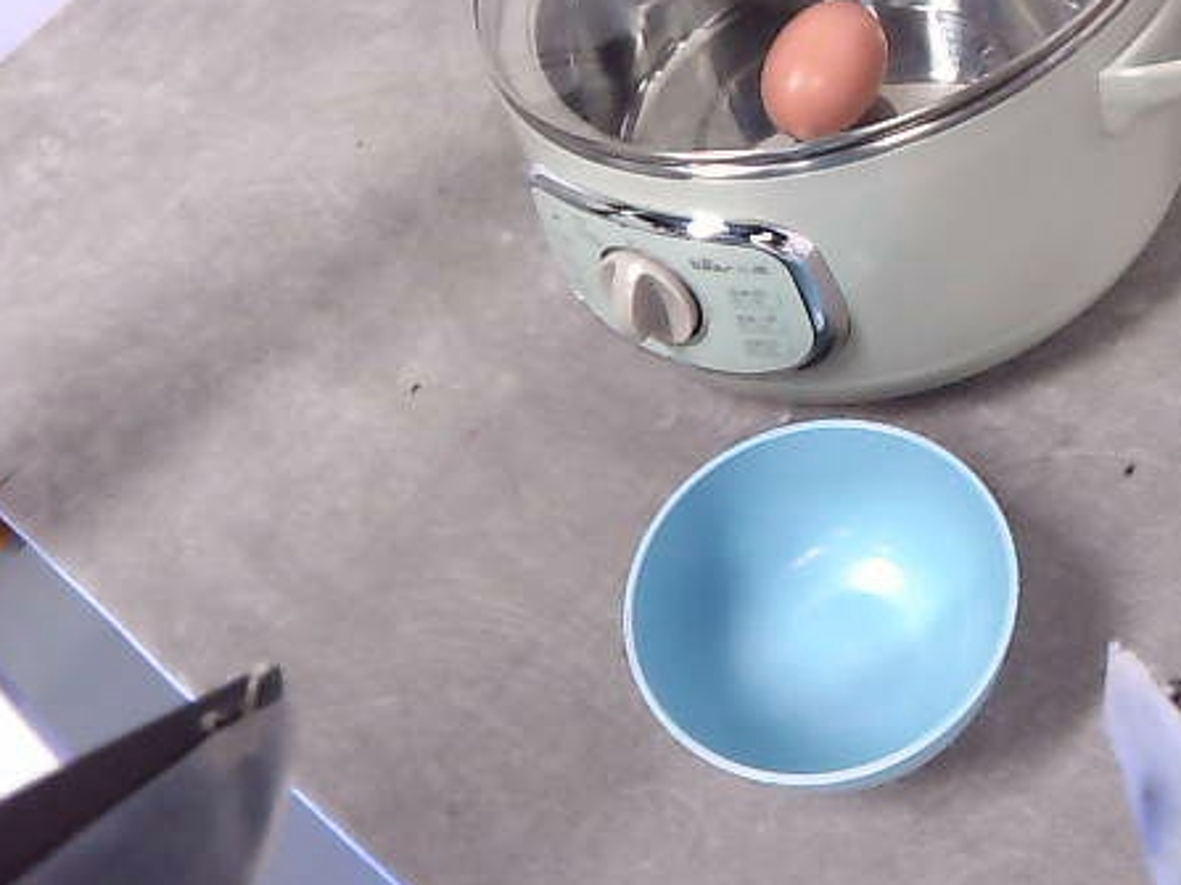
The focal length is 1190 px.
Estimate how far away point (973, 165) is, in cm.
34.6
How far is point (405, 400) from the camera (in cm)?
52.6
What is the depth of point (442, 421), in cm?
51.3
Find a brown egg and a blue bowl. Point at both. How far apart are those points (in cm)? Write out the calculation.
Brown egg: pixel (825, 70), depth: about 43.7 cm
Blue bowl: pixel (817, 611), depth: about 40.2 cm
Difference across the image: about 19.5 cm
Depth difference = 43.7 - 40.2 = 3.5 cm
Straight-line distance = sqrt(difference across the image^2 + depth difference^2) = sqrt(19.5^2 + 3.5^2) = 19.8 cm
